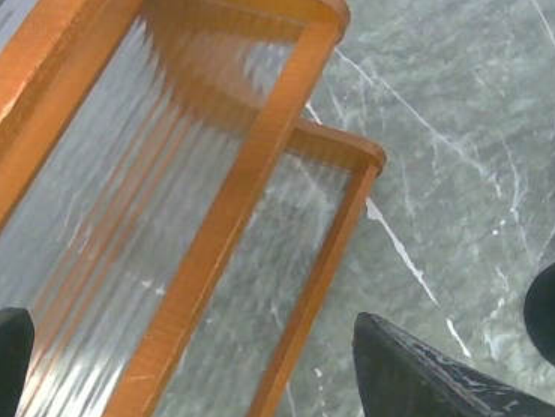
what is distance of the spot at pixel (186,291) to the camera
It's about 28 cm away.
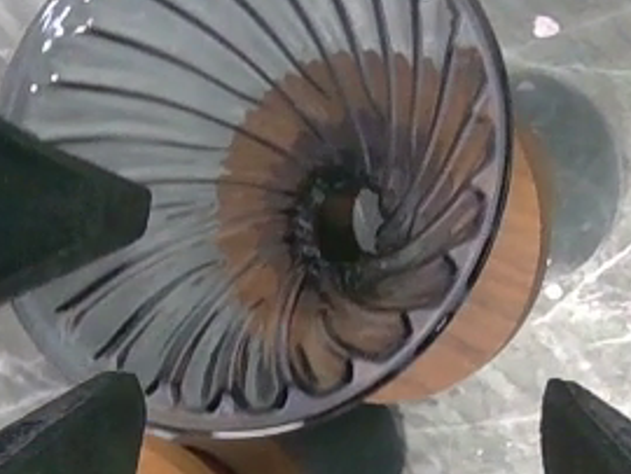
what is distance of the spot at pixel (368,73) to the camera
It's about 20 cm away.
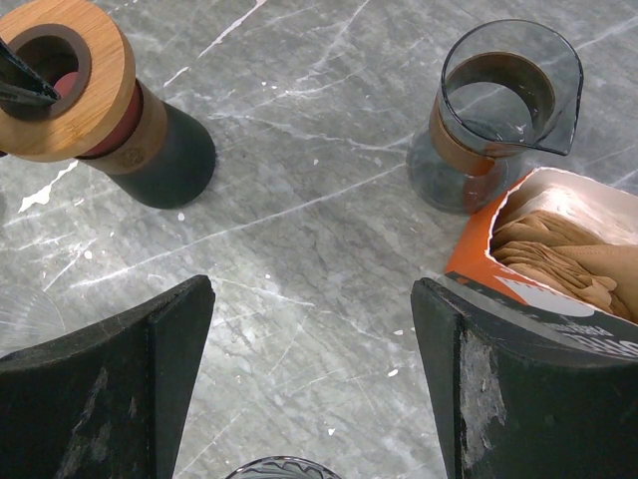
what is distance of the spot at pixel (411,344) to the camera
It's about 31 cm away.
